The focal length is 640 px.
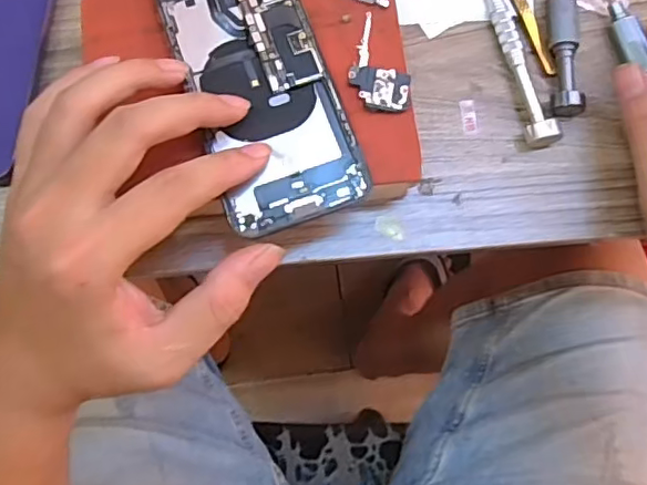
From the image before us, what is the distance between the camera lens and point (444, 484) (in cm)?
51.1

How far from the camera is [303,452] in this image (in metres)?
0.601

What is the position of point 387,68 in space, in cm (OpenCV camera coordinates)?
(3.1, -8.8, 31.1)

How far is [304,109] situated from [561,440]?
1.103 ft

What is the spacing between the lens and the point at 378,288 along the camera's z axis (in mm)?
1060

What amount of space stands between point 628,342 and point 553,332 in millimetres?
53

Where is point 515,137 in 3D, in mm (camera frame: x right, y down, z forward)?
(105, -60, 355)

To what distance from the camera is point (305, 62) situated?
0.303 meters

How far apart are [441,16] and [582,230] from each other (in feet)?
0.461

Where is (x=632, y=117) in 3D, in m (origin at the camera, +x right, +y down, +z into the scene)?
(0.154, -0.066, 0.328)

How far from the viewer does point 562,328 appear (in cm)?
54.9

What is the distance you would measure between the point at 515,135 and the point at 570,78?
43mm

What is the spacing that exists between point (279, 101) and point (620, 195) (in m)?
0.190

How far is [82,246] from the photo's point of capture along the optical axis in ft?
0.772

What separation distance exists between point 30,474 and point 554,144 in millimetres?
310

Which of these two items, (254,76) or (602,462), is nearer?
(254,76)

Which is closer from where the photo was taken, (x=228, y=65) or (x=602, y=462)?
(x=228, y=65)

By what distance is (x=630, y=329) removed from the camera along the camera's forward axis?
1.755 ft

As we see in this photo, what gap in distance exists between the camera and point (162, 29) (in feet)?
0.991

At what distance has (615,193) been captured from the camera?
0.352m
